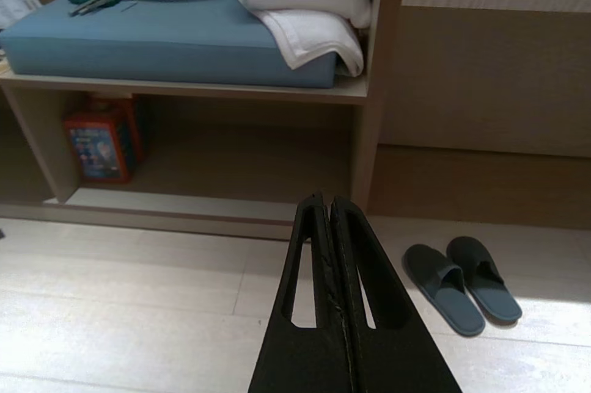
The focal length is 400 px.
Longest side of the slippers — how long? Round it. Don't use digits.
twenty-six centimetres

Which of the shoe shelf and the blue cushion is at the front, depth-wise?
the blue cushion

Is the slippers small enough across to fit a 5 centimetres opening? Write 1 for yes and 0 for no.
0

